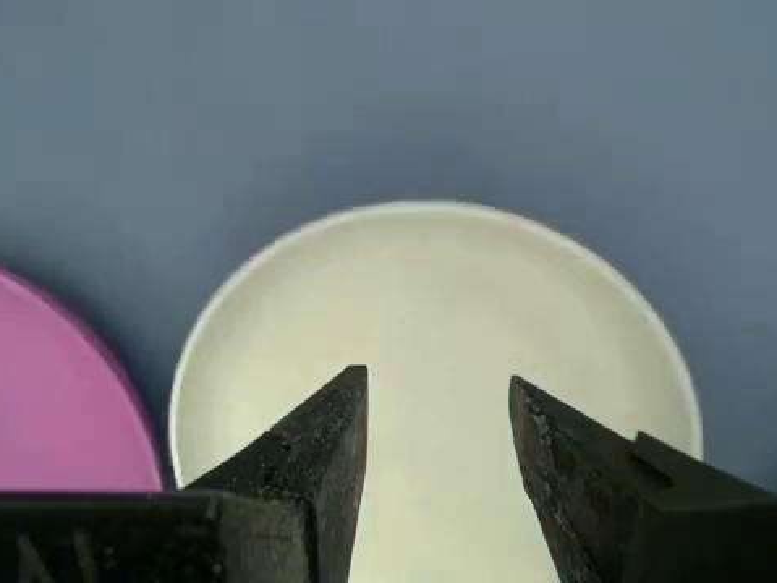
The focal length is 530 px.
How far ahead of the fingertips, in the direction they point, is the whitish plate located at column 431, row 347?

9.6cm.

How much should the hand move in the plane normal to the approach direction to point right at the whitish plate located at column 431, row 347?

1.0cm right and 3.9cm down.

